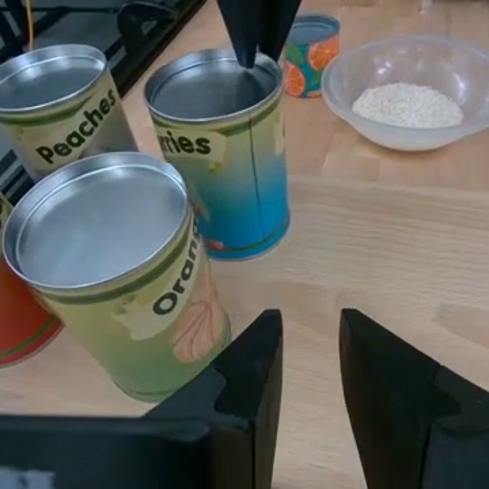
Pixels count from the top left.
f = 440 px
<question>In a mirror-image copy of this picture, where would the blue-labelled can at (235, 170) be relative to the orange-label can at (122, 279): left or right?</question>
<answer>Left.</answer>
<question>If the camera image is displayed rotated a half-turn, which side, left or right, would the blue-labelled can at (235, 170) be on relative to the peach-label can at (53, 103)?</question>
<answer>Left.</answer>
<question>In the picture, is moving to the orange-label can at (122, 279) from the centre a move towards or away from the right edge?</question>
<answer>Away from.</answer>
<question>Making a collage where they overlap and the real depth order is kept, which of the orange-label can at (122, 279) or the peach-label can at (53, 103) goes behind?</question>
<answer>The peach-label can.</answer>
